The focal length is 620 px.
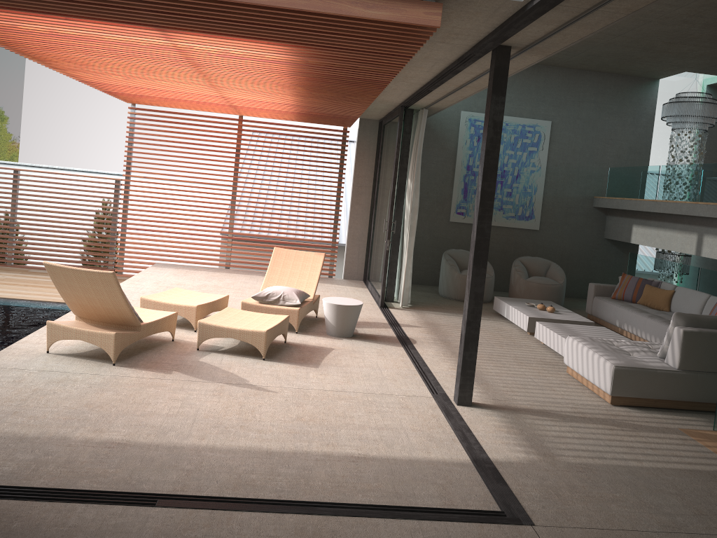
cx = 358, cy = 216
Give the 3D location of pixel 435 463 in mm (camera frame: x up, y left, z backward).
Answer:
(-1594, -496, -4006)

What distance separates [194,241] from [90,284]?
11245 mm

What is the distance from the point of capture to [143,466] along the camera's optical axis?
3.57 m

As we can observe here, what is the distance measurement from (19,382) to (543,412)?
4147 millimetres

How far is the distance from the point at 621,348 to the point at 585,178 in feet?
20.5

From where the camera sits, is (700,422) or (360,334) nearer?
(700,422)

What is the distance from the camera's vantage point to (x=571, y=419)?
5.04m

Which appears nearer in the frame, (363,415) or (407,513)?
(407,513)

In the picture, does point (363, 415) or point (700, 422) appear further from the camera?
point (700, 422)

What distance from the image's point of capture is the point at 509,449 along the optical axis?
14.1 ft

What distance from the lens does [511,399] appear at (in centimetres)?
539

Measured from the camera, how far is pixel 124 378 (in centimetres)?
500

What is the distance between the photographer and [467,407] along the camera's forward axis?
508 cm

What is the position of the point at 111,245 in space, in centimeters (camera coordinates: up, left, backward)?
(-51, 441, -1106)

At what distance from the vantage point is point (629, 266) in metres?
11.8

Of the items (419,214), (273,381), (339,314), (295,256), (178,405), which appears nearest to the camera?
(178,405)

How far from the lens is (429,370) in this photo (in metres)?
6.02

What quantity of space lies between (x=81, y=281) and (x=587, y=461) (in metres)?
4.21

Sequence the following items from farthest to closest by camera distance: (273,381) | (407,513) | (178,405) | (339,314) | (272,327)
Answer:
(339,314) → (272,327) → (273,381) → (178,405) → (407,513)

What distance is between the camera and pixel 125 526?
2.93m

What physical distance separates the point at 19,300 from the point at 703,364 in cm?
832

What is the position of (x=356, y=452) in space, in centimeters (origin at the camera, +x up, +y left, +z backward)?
(-154, 1, -404)

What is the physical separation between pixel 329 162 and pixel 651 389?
23.3 feet
